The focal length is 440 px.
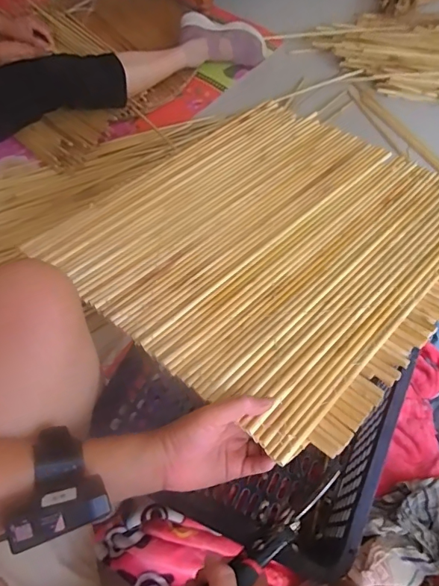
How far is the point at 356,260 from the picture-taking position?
541 millimetres

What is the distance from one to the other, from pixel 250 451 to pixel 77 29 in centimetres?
141.9

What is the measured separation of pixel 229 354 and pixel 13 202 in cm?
84.4

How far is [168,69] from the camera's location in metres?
1.238

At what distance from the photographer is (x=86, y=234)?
610mm

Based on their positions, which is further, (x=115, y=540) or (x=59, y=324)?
(x=115, y=540)

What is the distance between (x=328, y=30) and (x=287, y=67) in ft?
0.574

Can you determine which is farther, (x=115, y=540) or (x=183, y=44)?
(x=183, y=44)

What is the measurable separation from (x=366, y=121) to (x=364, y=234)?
75.3 centimetres

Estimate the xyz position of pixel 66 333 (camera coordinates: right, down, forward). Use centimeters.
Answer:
(-14.2, 4.1, 44.6)

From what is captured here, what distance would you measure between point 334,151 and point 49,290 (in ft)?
1.565

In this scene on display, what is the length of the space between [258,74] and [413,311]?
102.4 centimetres

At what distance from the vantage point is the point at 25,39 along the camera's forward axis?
1334 mm

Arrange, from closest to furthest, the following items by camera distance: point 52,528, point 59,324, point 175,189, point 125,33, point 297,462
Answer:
point 52,528
point 59,324
point 175,189
point 297,462
point 125,33

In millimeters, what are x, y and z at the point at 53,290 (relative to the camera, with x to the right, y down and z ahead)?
(-152, 0, 443)

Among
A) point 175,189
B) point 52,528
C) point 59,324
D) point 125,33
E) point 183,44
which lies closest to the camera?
point 52,528

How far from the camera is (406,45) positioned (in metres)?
1.200

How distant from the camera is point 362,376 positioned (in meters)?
0.442

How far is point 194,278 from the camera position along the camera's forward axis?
0.544 meters

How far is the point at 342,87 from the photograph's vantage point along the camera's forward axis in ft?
3.998

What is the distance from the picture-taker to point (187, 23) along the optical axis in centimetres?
126.8

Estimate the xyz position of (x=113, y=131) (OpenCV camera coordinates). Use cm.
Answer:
(-25.8, -40.3, 120.1)
